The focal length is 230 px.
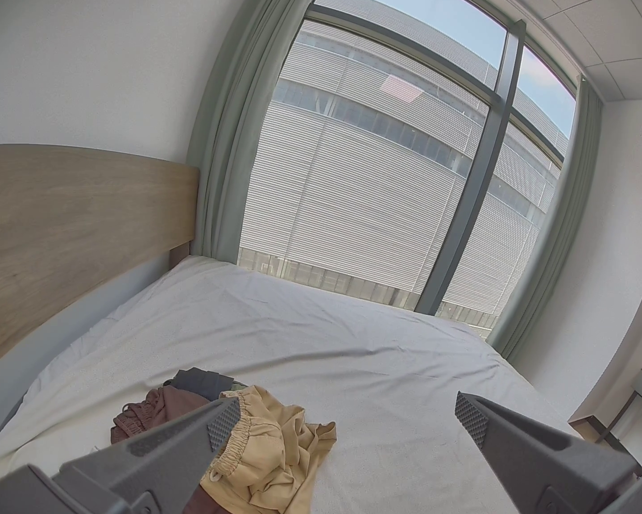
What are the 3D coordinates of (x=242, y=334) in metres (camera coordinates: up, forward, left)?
(-0.256, 0.732, 0.267)

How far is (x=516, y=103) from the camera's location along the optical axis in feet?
3.85

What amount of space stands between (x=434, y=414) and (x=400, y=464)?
0.812ft

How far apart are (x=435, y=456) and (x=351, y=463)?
24.3 cm

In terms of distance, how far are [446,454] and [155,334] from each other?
2.957 feet

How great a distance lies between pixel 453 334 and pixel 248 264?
1.38 metres

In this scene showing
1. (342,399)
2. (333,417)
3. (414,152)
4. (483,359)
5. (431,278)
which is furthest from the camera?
(431,278)

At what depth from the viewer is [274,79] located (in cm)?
104.4

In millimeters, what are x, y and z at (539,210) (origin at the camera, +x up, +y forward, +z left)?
(435, 1385, -1753)

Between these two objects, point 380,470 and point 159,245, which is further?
point 159,245

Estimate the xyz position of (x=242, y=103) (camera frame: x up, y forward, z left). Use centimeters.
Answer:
(78.4, 104.8, 40.5)

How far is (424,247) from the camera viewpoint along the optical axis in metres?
1.52

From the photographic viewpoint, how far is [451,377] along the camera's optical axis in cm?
79.5

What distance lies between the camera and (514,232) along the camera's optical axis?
55.96 inches

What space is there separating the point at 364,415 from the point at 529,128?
2.10 m

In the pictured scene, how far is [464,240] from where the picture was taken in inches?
54.22

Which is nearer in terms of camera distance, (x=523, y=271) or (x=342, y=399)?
(x=342, y=399)

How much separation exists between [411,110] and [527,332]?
1.96 m

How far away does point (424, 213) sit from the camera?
145.9cm

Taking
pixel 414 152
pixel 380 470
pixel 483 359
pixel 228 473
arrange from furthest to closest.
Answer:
1. pixel 414 152
2. pixel 483 359
3. pixel 380 470
4. pixel 228 473

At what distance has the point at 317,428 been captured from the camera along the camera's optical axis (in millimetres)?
407

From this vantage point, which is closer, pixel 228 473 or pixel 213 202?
pixel 228 473

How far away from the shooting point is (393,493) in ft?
1.05
